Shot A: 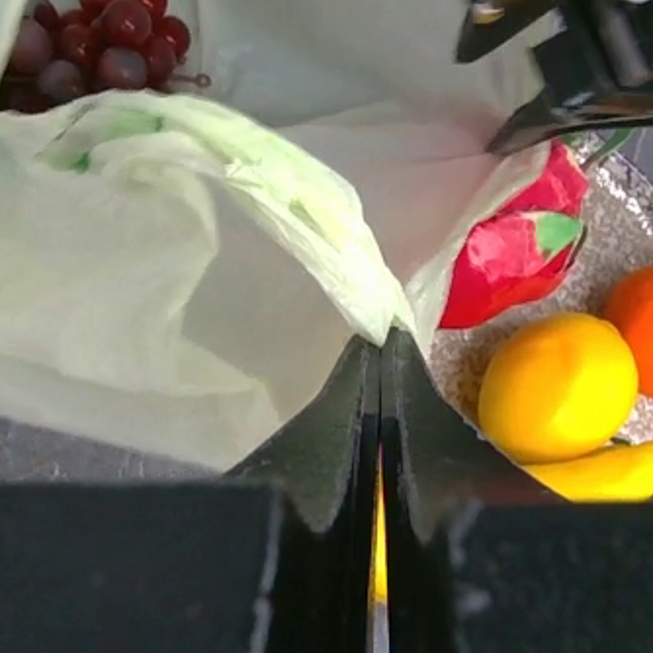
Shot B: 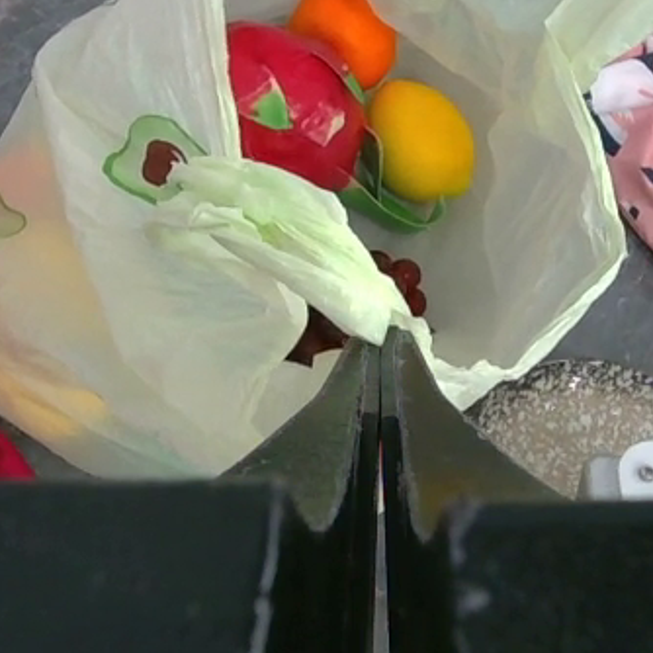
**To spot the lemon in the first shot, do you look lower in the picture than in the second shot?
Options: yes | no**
yes

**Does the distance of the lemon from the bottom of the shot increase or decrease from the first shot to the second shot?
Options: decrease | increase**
increase

